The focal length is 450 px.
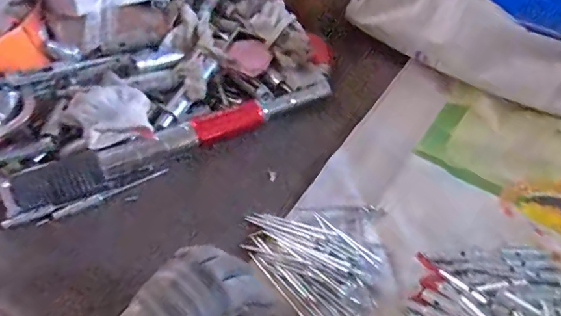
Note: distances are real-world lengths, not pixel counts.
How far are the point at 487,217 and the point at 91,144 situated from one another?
0.438 metres

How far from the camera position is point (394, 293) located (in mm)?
439

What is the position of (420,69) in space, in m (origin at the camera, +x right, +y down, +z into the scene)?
(0.193, -0.122, 0.619)

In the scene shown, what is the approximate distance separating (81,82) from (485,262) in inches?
19.92

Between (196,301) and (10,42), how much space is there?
373 millimetres

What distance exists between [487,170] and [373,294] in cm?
20.5

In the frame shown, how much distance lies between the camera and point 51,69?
0.540m

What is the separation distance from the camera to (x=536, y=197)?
0.495 m

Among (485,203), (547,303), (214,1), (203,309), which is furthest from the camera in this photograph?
(214,1)

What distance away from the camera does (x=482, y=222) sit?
485 millimetres

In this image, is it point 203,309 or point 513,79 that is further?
point 513,79

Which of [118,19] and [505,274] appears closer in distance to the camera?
[505,274]

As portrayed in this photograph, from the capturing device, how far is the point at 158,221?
0.517 metres

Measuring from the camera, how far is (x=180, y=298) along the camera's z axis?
0.340 metres

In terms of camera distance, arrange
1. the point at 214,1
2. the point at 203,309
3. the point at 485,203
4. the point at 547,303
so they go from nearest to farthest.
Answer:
the point at 203,309
the point at 547,303
the point at 485,203
the point at 214,1

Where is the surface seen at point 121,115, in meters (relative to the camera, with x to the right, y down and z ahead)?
(-0.179, -0.048, 0.512)

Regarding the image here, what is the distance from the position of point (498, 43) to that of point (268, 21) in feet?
0.957

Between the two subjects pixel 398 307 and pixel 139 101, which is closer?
pixel 398 307

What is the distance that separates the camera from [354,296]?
42.5 centimetres

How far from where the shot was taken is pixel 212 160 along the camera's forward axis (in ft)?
1.785

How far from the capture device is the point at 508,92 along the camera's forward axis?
0.573 metres

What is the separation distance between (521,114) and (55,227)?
1.842 ft

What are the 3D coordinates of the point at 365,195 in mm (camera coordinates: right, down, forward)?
(94, 41, 507)
